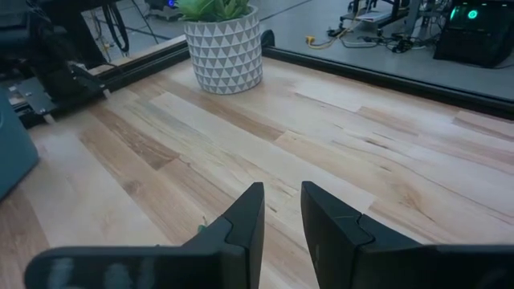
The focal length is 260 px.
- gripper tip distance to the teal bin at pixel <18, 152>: 40.3 centimeters
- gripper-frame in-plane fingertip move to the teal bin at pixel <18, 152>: left 32.9 centimeters / down 7.2 centimeters
